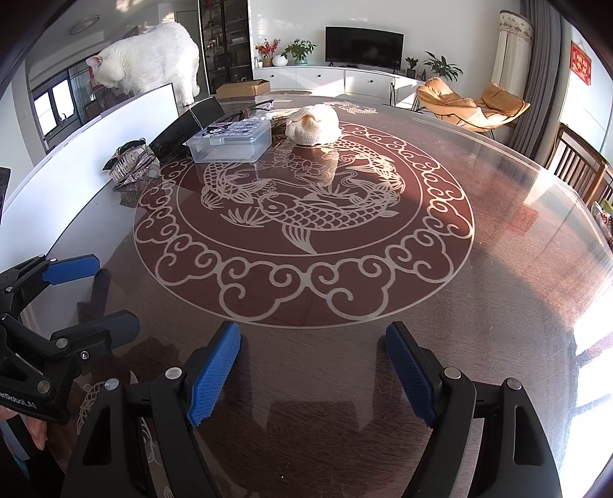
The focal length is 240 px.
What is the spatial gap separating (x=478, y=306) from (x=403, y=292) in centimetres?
5.9

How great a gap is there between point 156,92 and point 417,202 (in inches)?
17.62

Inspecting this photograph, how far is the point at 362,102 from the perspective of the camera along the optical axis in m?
0.429

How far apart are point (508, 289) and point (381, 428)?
0.145 m

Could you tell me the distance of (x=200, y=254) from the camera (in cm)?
16.0

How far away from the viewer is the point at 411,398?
0.074 meters

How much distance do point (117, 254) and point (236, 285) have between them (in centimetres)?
13.3

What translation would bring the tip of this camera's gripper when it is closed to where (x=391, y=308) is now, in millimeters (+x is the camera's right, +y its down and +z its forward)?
(47, -9, 5)

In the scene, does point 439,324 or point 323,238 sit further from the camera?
point 323,238

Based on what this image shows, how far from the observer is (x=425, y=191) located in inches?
8.26

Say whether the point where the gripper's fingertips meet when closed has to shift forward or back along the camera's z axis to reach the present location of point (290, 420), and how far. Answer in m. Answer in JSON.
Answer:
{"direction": "back", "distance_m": 0.033}

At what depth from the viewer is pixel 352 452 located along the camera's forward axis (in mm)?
85

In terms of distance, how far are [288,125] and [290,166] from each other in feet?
0.187

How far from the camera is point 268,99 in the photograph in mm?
445

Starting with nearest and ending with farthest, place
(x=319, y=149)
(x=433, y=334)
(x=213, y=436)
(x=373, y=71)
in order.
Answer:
(x=213, y=436) < (x=433, y=334) < (x=319, y=149) < (x=373, y=71)

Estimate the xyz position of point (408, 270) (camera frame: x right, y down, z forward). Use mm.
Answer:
(66, 5, 151)

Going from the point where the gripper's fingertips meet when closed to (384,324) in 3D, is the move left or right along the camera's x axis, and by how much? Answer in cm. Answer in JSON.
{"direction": "right", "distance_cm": 4.1}

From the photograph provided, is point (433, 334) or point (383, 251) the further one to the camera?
point (383, 251)

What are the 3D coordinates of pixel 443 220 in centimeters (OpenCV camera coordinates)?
(11.7, -3.8, 18.4)

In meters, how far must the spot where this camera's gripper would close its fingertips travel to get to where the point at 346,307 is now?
0.023

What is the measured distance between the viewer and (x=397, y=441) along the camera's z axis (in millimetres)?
86

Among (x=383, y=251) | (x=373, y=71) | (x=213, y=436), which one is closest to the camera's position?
(x=213, y=436)

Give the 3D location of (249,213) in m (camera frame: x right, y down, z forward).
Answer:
(-0.050, -0.041, 0.186)

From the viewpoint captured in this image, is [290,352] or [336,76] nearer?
[290,352]

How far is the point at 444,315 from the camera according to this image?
0.424ft

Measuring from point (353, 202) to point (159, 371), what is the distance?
19.2cm

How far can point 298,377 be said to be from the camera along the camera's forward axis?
110mm
